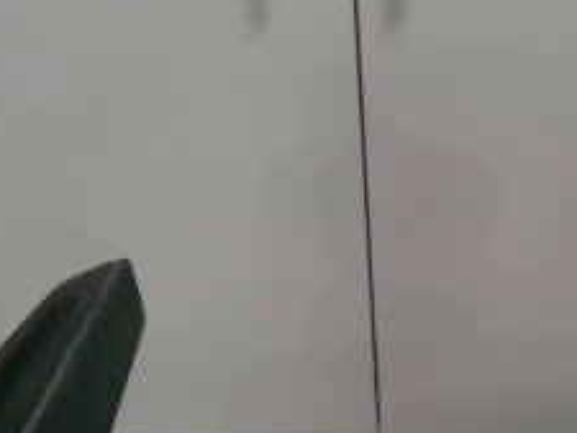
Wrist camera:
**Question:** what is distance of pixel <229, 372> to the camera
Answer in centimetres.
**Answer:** Roughly 73.3 centimetres from the viewpoint.

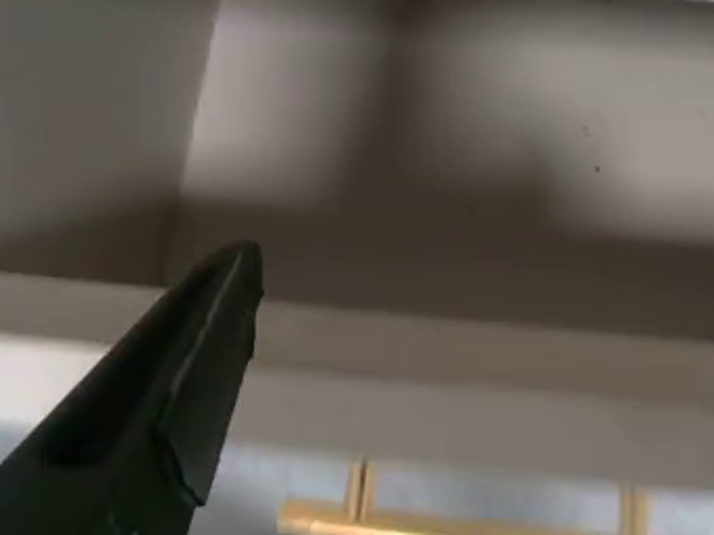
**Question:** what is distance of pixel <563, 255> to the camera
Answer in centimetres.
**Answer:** Roughly 32.4 centimetres from the viewpoint.

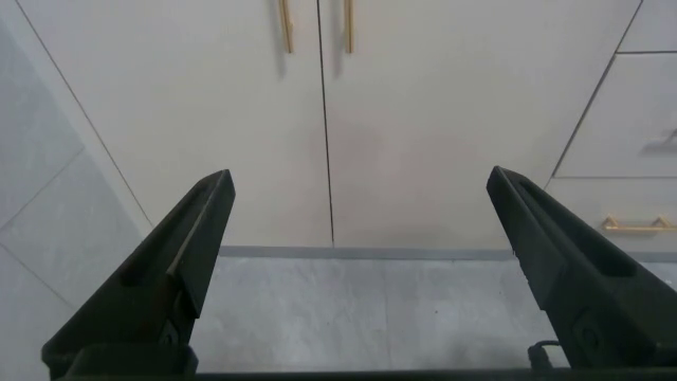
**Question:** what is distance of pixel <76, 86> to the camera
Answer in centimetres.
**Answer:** Roughly 53.7 centimetres from the viewpoint.

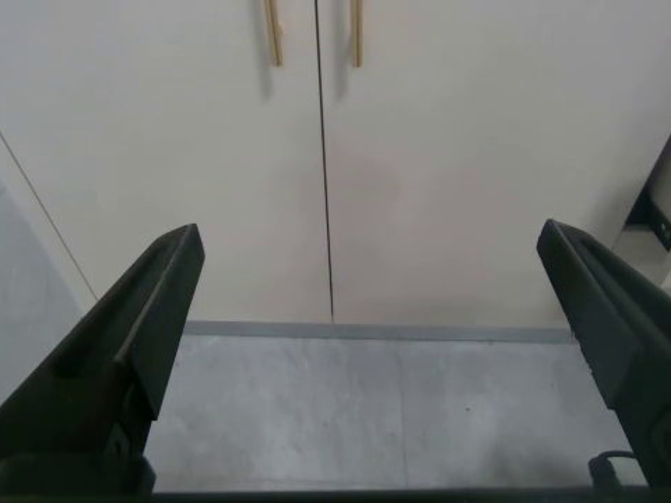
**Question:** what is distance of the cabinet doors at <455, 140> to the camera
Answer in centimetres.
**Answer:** Roughly 54.6 centimetres from the viewpoint.

